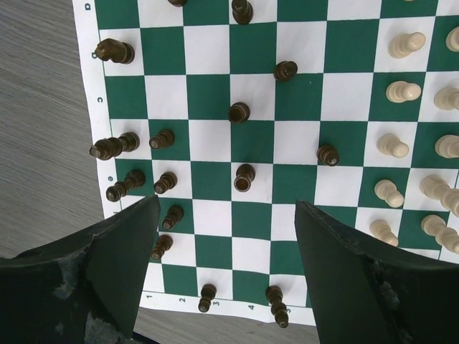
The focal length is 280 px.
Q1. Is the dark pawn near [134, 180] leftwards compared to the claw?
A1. Yes.

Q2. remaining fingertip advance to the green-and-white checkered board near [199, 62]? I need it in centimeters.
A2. 13.2 centimeters.

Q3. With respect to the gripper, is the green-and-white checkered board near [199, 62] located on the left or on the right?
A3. For the green-and-white checkered board near [199, 62], it's left.

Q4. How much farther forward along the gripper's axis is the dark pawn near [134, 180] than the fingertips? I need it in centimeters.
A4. 7.2 centimeters more.

